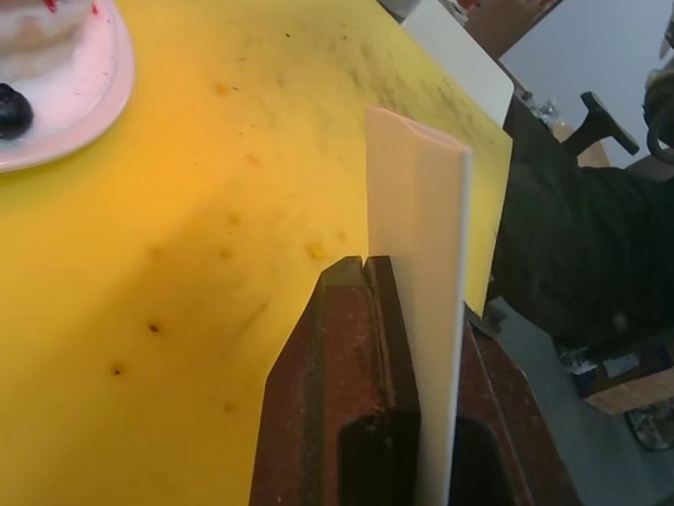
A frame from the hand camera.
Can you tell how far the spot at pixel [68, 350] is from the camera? It's about 10.8 cm away.
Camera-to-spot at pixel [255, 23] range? I'd estimate 22.8 cm.
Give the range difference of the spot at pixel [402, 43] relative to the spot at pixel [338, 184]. Around 12.9 cm deeper.
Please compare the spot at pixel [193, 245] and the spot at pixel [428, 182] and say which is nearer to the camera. The spot at pixel [428, 182] is nearer the lens.
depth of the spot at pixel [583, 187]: 97.3 cm, roughly.
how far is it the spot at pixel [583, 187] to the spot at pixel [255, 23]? Somewhere around 91.3 cm.
